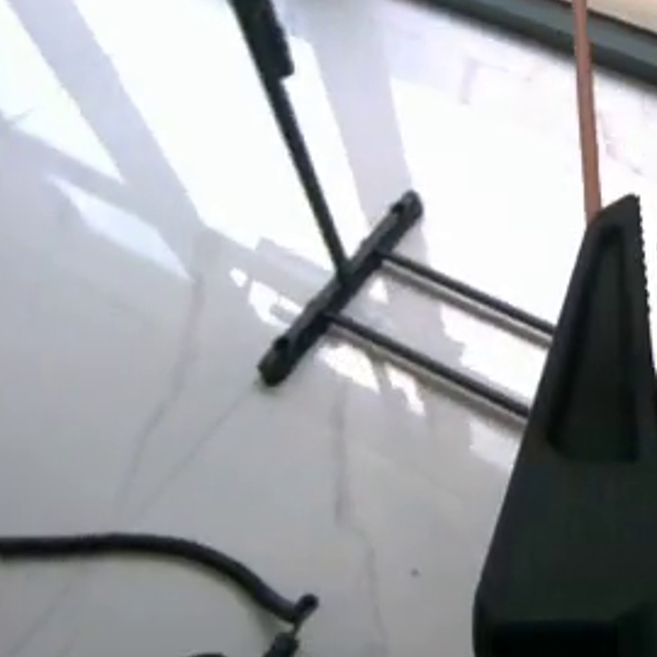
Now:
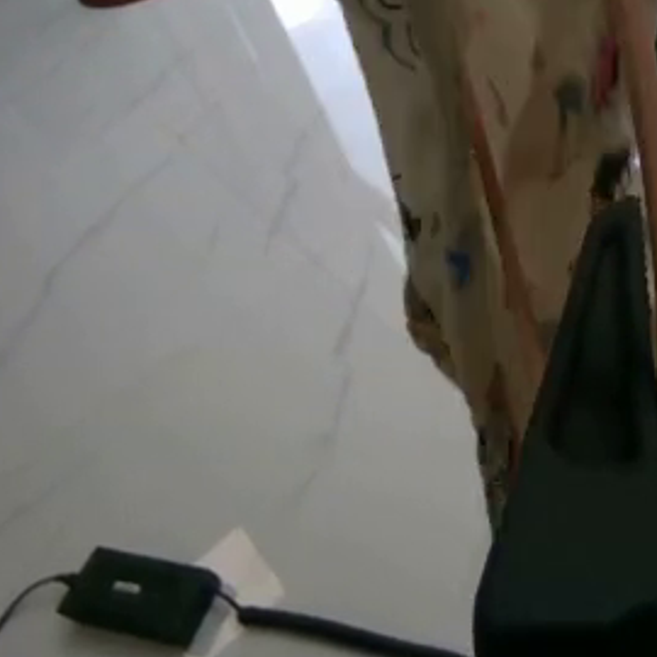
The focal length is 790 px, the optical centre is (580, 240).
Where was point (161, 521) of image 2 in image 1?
out of view
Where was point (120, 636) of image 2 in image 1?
out of view
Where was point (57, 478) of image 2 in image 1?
out of view
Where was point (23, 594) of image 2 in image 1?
out of view
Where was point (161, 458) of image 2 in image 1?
out of view
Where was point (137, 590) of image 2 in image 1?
out of view
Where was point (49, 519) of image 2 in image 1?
out of view
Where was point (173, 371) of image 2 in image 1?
out of view
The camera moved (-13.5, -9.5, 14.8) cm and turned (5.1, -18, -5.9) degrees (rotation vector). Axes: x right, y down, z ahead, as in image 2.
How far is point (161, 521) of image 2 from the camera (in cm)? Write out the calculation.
Same point in image 1: out of view, so can't triangulate
Estimated depth ≈ 100.6 cm
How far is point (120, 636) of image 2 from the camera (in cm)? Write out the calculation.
Same point in image 1: out of view, so can't triangulate
Estimated depth ≈ 91.8 cm
